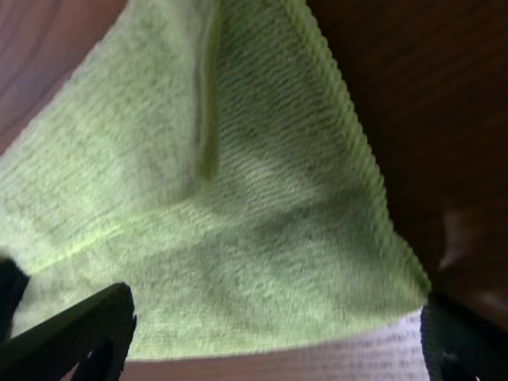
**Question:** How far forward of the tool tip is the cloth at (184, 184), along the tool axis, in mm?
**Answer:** I'd say 36 millimetres.

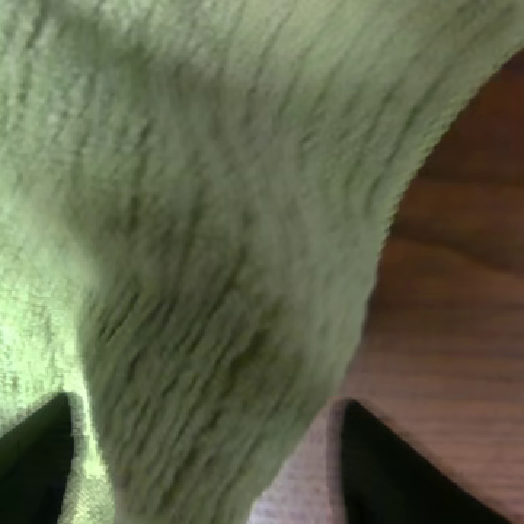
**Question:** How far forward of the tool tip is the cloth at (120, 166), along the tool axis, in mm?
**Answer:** I'd say 45 millimetres.

